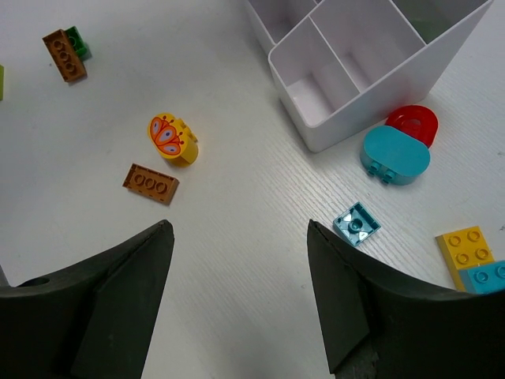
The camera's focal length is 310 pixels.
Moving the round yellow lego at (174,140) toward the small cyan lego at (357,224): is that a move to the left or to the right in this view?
right
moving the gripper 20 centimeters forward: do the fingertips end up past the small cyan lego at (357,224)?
yes
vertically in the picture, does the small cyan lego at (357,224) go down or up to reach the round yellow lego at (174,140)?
up
